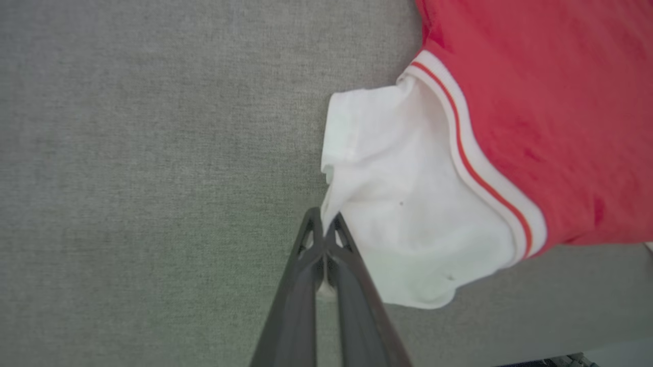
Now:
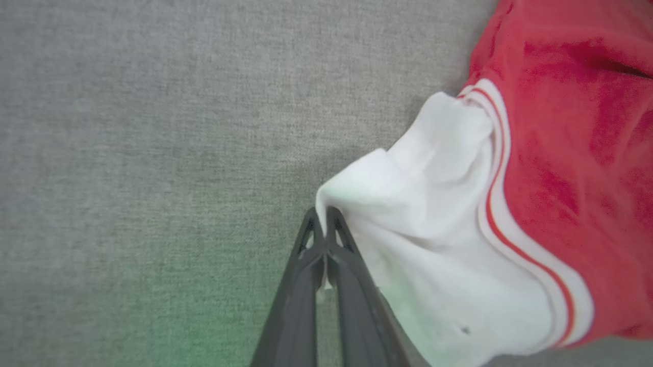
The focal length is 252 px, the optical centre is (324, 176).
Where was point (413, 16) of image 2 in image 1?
out of view
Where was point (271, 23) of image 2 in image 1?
out of view
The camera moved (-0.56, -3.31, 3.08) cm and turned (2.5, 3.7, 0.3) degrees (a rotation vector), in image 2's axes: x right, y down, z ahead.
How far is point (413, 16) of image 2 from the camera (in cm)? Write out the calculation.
Match in image 1: out of view, so can't triangulate
Estimated depth ≈ 12.8 cm
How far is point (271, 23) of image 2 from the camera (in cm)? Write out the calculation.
Match in image 1: out of view, so can't triangulate
Estimated depth ≈ 11.3 cm
